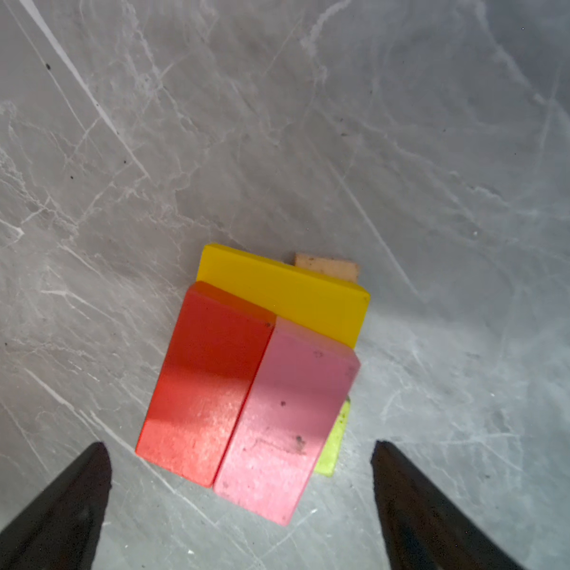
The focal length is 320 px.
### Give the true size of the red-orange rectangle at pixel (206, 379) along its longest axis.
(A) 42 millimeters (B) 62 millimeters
(B) 62 millimeters

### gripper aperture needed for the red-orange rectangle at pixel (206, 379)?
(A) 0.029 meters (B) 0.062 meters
(A) 0.029 meters

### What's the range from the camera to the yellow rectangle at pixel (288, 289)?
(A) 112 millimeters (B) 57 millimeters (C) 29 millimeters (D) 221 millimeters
(A) 112 millimeters

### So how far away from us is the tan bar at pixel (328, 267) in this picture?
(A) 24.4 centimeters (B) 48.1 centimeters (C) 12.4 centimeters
(C) 12.4 centimeters

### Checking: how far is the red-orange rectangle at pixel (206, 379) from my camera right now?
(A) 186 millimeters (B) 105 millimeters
(B) 105 millimeters

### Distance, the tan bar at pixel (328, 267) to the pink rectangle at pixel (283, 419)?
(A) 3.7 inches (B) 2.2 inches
(B) 2.2 inches

